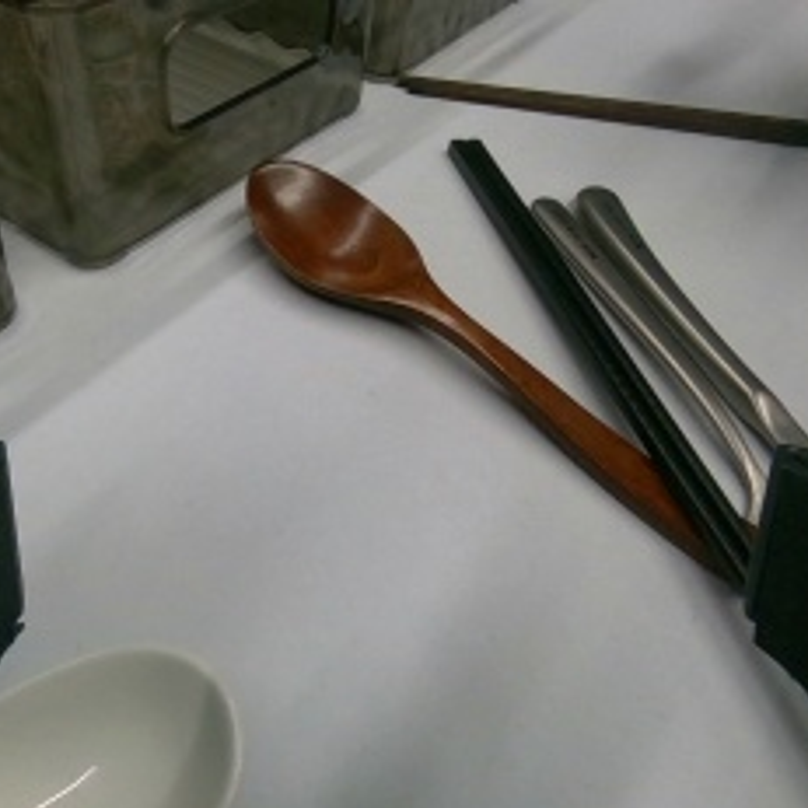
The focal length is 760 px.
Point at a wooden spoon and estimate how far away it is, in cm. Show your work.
Location: (344, 250)
Edges: (248, 178), (674, 497)
Apparent size = √((674 - 248)² + (497 - 178)²) = 532 px
True size ≈ 15.2 cm
Depth = focal length × true size / apparent size = 760 × 15.2 / 532 = 21.7 cm
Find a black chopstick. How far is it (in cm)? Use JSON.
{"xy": [564, 295], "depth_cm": 23.1}
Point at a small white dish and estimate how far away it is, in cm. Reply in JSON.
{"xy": [96, 757], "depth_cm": 13.7}
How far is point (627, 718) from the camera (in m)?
0.153
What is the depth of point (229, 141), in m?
0.249
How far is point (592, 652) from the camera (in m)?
0.162
